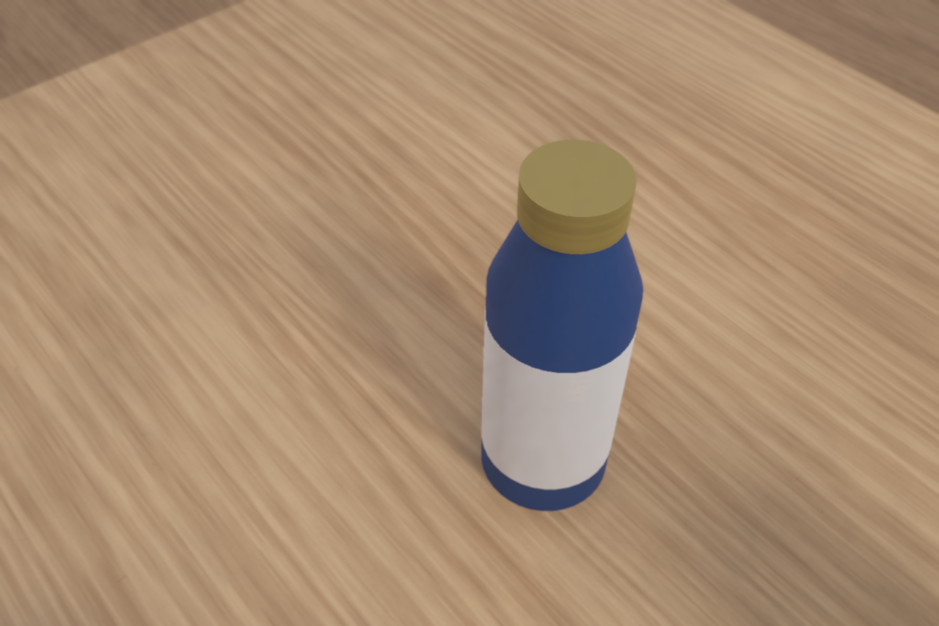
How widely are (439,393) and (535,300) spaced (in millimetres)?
115

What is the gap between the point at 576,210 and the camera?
0.235 meters

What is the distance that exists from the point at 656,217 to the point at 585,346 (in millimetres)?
180

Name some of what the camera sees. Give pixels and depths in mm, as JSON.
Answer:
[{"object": "bottle", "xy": [560, 326], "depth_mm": 257}]

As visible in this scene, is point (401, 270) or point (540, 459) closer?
point (540, 459)

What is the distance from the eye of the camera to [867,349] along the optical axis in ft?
1.236

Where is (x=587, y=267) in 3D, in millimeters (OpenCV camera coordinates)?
(31, -12, 248)

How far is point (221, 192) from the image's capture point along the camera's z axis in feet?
1.424

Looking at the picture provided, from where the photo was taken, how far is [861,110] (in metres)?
0.477

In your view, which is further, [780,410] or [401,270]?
[401,270]

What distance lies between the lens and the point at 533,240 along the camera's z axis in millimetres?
247

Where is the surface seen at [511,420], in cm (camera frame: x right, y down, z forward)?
(1.3, 3.3, 29.5)

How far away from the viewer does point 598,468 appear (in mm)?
322

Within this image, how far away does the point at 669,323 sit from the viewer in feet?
1.262

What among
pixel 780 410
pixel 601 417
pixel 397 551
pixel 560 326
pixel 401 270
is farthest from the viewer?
pixel 401 270

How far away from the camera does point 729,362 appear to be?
1.220 feet

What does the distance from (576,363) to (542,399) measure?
2.0 centimetres

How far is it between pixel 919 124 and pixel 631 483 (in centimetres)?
26.2
